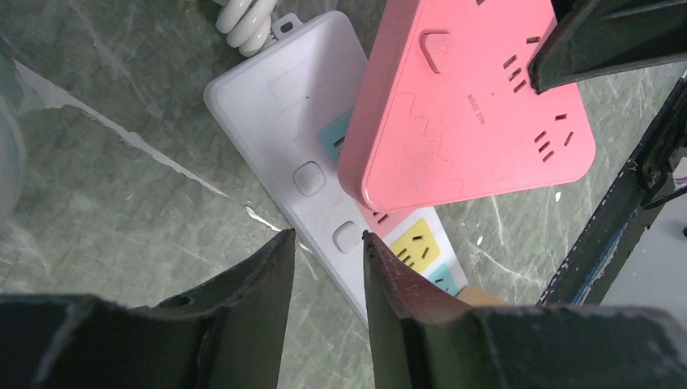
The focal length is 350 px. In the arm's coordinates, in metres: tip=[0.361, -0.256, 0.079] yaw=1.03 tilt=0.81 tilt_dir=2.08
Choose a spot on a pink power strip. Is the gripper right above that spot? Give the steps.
Pink power strip: pixel (458, 137)
Spot straight below the gripper: (293, 213)
Offset right in the image ≈ 0.055 m
Offset up in the image ≈ 0.042 m
Image right, in the arm's axes = (cos(yaw), sin(yaw)) = (cos(1.03), sin(1.03)) = (0.515, 0.857)
Image up, in the arm's axes = (-sin(yaw), cos(yaw)) = (-0.857, 0.515)
Move = offset right × image right + offset up × image up = 0.055 × (0.515, 0.857) + 0.042 × (-0.857, 0.515) = (-0.008, 0.069) m
Target = tip + move = (0.361, -0.256) + (-0.008, 0.069) = (0.353, -0.187) m
Distance to move = √((-0.008)² + 0.069²) = 0.069 m
Lined up (within 0.02 m)? 0.069 ≥ 0.02, so no
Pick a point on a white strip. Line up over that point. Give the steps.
White strip: pixel (56, 97)
Spot straight below the gripper: (293, 213)
Offset right in the image ≈ -0.099 m
Offset up in the image ≈ 0.058 m
Image right, in the arm's axes = (cos(yaw), sin(yaw)) = (cos(1.03), sin(1.03)) = (0.515, 0.857)
Image up, in the arm's axes = (-sin(yaw), cos(yaw)) = (-0.857, 0.515)
Move = offset right × image right + offset up × image up = -0.099 × (0.515, 0.857) + 0.058 × (-0.857, 0.515) = (-0.101, -0.055) m
Target = tip + move = (0.361, -0.256) + (-0.101, -0.055) = (0.260, -0.311) m
Distance to move = √((-0.101)² + (-0.055)²) = 0.115 m
Lined up before the move (within 0.02 m)? 0.115 ≥ 0.02, so no
